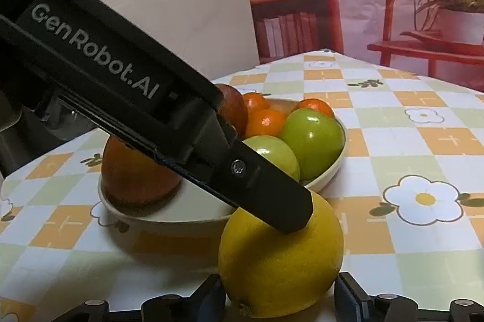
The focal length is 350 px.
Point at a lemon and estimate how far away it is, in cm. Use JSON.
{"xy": [273, 274], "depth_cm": 12.0}
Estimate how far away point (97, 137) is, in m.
0.400
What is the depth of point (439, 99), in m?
0.372
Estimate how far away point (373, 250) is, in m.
0.192
